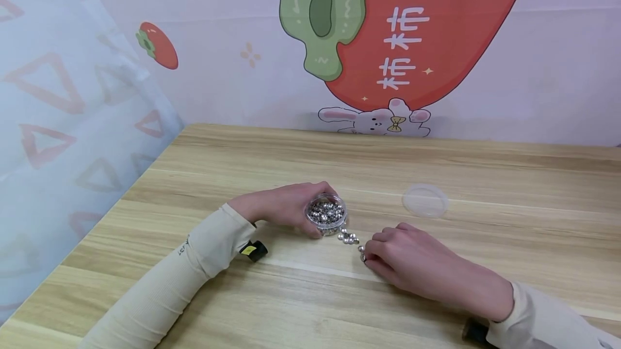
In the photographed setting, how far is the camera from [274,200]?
321 mm

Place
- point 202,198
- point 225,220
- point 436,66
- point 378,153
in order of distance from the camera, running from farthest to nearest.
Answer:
point 378,153 → point 202,198 → point 436,66 → point 225,220

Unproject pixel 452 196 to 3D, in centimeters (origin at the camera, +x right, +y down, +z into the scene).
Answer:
(24.3, 4.5, 40.8)

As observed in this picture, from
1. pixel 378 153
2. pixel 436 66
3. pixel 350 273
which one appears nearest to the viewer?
pixel 350 273

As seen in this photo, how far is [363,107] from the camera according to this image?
47.2 centimetres

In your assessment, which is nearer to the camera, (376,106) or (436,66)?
(436,66)

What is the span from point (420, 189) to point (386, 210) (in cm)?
8.2

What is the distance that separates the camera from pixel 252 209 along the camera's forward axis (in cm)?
30.3

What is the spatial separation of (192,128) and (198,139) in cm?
6.2

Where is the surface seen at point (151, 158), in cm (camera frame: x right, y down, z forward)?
(-40.4, -4.4, 55.9)

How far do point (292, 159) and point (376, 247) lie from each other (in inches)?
11.17

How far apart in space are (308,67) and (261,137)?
218 mm

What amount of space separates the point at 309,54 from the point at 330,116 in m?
0.144

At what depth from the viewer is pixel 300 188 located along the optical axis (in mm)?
358

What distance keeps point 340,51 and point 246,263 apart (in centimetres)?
41.8

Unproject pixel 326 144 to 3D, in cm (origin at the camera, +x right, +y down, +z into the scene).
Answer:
(2.3, -7.7, 53.0)

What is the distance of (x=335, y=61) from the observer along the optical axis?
1.333ft

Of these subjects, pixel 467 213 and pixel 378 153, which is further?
pixel 378 153

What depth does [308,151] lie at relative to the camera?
516mm

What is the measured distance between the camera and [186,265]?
273mm

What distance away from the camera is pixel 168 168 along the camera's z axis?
19.99 inches

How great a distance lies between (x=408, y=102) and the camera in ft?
1.448

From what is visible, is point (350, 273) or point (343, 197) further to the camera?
point (343, 197)
